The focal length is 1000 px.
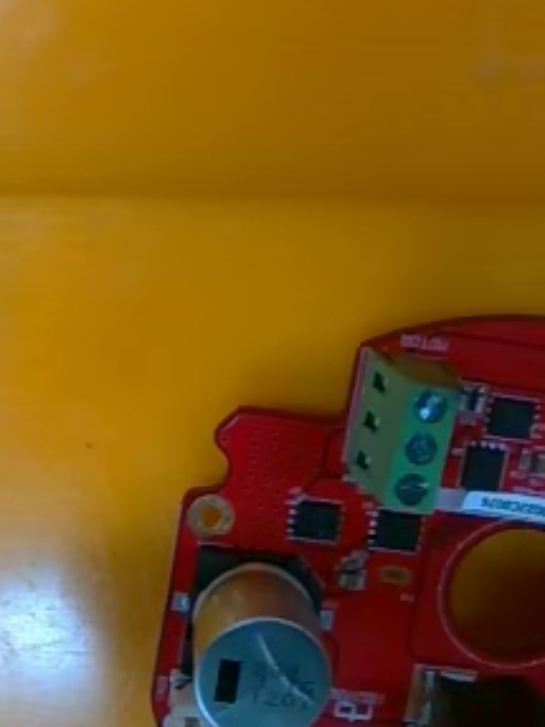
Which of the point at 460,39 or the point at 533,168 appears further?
the point at 533,168

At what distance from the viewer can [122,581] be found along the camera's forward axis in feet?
0.467

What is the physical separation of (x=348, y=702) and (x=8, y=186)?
0.082 meters

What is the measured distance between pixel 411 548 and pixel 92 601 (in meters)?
0.045

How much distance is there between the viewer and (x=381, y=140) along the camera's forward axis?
119mm

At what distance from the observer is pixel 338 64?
0.103 m

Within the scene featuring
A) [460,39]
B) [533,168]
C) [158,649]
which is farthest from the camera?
[158,649]

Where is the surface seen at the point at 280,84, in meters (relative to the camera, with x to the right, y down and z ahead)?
(0.001, -0.030, 0.106)

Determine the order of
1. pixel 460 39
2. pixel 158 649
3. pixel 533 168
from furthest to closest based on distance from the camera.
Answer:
pixel 158 649
pixel 533 168
pixel 460 39

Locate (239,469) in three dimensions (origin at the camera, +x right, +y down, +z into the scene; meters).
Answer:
(-0.004, 0.013, 0.131)

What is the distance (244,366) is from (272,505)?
19 mm

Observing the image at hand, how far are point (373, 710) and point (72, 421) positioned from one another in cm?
5.6

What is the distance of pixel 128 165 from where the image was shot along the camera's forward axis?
118 millimetres

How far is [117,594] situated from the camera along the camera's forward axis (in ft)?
0.470

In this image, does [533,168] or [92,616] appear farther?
[92,616]

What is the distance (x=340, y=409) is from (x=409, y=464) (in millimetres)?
18

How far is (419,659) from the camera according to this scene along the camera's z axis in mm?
140

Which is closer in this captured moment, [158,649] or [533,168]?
[533,168]

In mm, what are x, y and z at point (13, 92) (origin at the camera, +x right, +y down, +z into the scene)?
(-27, -28, 101)

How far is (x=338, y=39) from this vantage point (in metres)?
0.098

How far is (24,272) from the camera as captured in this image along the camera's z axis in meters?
0.124

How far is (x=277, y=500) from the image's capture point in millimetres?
133

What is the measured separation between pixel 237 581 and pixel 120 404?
0.027 m
